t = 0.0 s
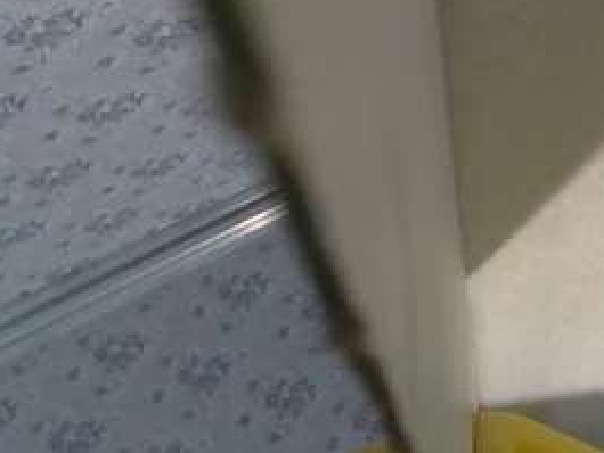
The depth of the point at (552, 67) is 107 millimetres.
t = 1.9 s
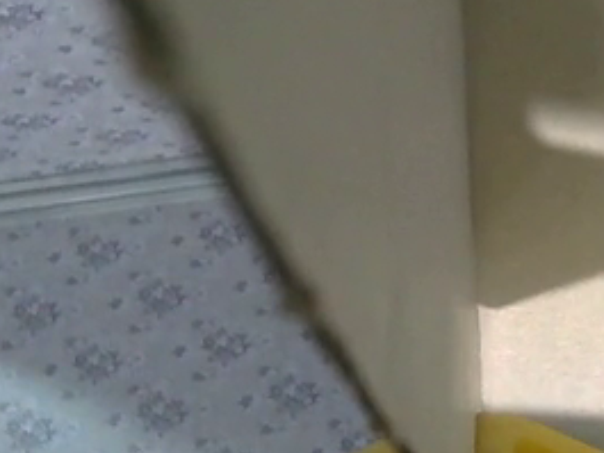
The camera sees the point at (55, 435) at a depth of 942 millimetres.
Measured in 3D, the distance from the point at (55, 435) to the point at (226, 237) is 249 millimetres.
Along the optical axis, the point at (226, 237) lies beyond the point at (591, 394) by 820 millimetres.
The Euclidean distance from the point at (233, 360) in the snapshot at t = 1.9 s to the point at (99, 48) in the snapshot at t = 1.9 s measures 345 millimetres.
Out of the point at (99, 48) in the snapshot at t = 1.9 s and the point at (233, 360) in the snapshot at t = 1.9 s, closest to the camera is the point at (99, 48) in the snapshot at t = 1.9 s.
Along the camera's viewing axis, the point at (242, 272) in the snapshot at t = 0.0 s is 925 millimetres out.
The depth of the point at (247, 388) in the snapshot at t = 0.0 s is 889 millimetres.
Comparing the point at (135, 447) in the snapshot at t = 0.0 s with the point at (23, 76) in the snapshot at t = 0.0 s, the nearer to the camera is the point at (23, 76) in the snapshot at t = 0.0 s.
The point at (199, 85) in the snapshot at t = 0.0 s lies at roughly 709 millimetres from the camera.
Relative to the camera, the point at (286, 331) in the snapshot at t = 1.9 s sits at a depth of 929 millimetres.
